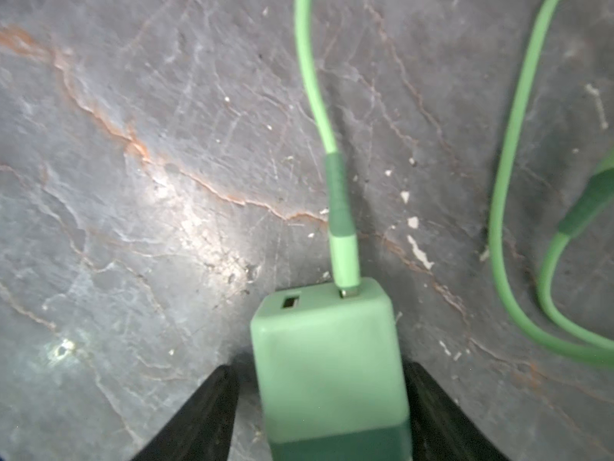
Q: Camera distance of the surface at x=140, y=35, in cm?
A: 9
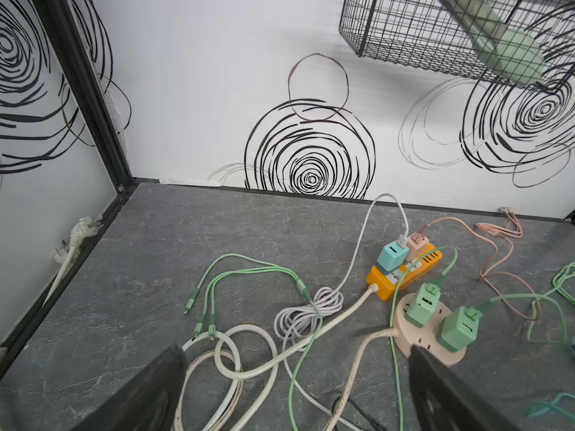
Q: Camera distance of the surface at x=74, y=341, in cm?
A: 31
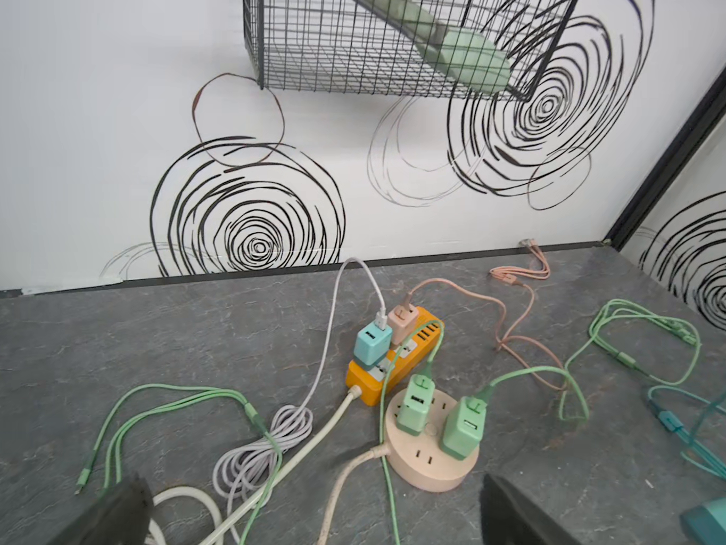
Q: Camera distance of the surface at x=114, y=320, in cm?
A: 45
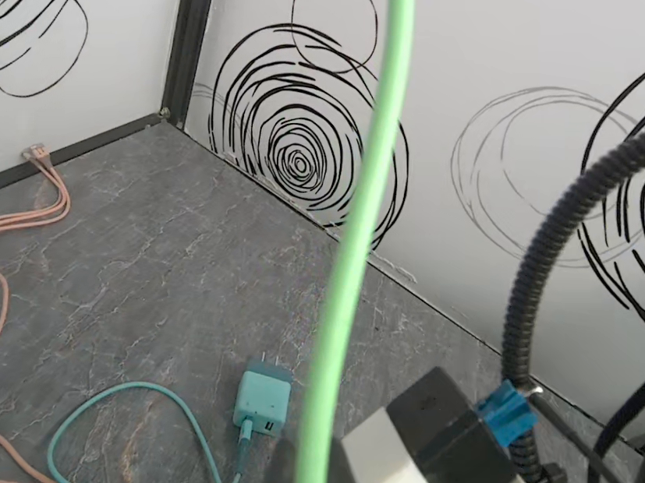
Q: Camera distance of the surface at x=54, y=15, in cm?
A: 52
